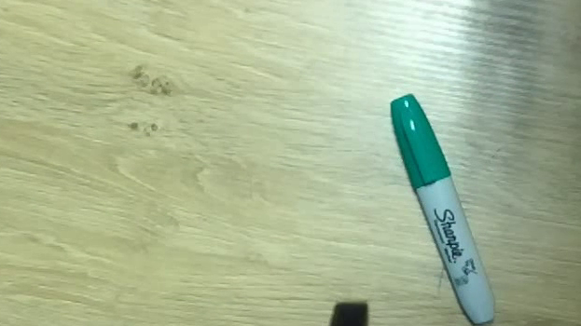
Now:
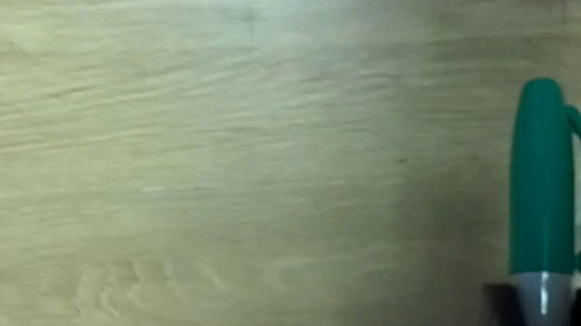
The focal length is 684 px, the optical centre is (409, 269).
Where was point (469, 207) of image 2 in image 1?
out of view
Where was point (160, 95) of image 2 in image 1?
hidden
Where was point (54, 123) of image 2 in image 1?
[269, 319]
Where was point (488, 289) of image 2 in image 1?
moved
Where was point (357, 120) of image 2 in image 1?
out of view
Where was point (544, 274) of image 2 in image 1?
moved
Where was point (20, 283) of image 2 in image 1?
out of view
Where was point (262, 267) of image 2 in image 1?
out of view
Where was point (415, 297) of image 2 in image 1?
out of view
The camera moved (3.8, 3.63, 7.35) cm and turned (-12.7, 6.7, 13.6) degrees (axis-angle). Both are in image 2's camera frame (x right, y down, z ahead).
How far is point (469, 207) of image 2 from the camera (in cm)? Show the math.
Match in image 1: out of view, so can't triangulate
Estimated depth ~ 37.8 cm
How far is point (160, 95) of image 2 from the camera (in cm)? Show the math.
Match in image 1: hidden, so can't triangulate
Estimated depth ~ 33.9 cm
